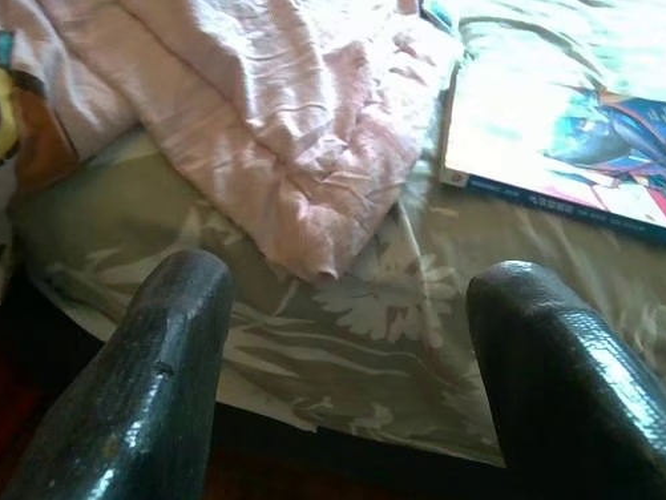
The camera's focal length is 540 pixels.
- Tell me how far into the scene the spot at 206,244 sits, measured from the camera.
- 380 millimetres, roughly.
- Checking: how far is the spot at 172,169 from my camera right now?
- Looks like 373 millimetres.
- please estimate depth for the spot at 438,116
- Maybe 423 millimetres.
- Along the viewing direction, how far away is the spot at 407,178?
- The camera is 387 millimetres from the spot at 407,178.
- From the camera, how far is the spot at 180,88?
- It's about 372 millimetres away.
